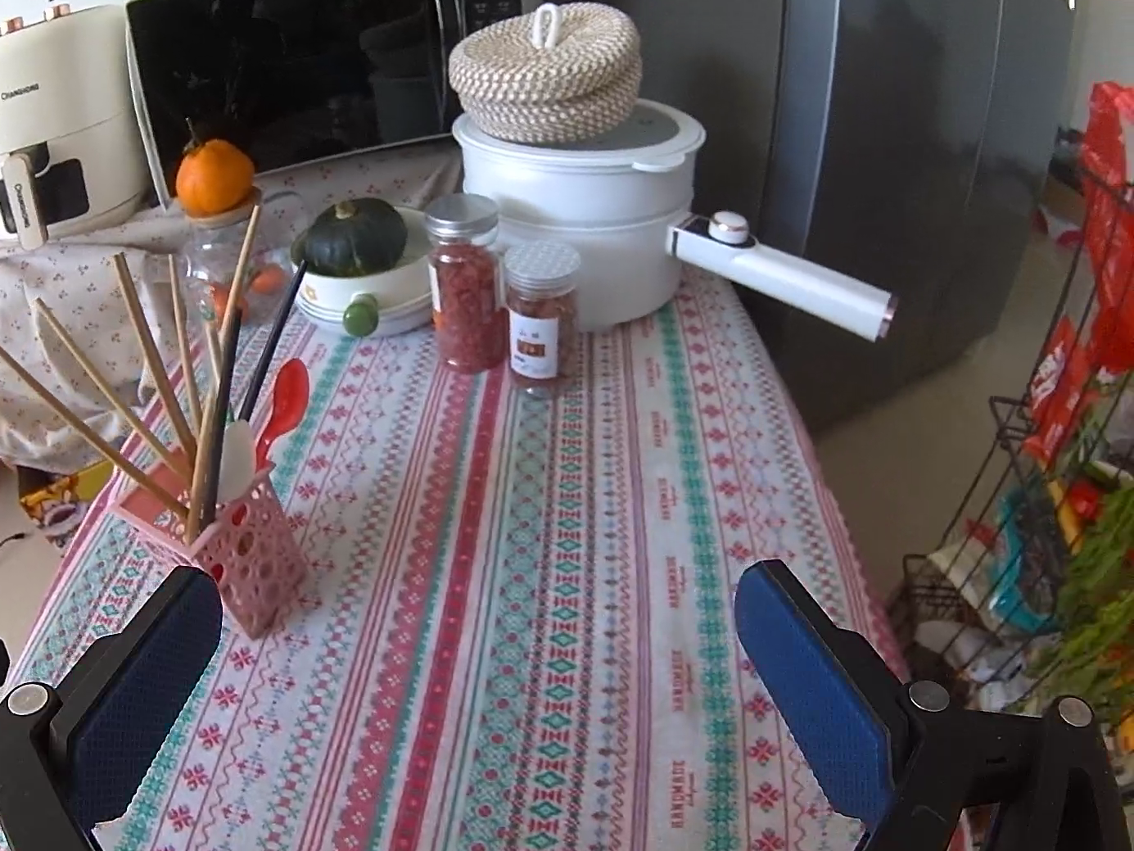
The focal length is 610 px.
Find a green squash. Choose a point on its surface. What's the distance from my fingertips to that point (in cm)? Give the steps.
Where the fingertips would meet: pixel (487, 549), depth ≈ 12.9 cm
Green squash: pixel (358, 237), depth ≈ 53.9 cm
Forward = object depth − fingertip depth = 53.9 − 12.9 = 41.0 cm
Right of the fingertips ≈ -11.5 cm
Down from the fingertips ≈ -17.1 cm
Total distance = √(forward² + right² + down²) = √(41.0² + (-11.5)² + (-17.1)²) = 45.9 cm
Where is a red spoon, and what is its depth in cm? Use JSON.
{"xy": [290, 399], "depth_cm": 30.0}
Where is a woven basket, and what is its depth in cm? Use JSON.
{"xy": [553, 74], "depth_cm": 40.8}
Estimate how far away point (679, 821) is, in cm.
23.2
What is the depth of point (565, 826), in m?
0.24
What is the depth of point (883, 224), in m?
0.61
